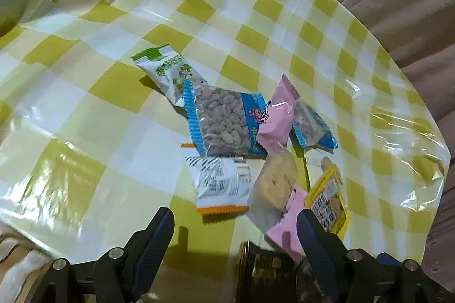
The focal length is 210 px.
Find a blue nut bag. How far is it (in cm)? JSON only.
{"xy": [223, 124], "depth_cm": 19.5}
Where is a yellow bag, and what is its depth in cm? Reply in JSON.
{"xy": [329, 207], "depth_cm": 20.8}
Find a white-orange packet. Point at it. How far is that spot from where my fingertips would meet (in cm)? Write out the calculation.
Where the fingertips would meet: pixel (234, 210), depth ~ 13.1 cm
White-orange packet: pixel (221, 184), depth ~ 15.8 cm
Ahead = object depth - fingertip depth = 15.8 - 13.1 = 2.7 cm
Right of the fingertips ~ -1.0 cm
Down from the fingertips ~ -1.2 cm
Distance = sqrt(ahead**2 + right**2 + down**2) = sqrt(2.7**2 + (-1.0)**2 + (-1.2)**2) = 3.1 cm
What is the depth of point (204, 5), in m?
0.305
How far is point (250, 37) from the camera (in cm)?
33.2
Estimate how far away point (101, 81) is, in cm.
16.8
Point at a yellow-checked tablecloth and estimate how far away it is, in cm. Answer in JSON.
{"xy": [65, 124], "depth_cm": 13.5}
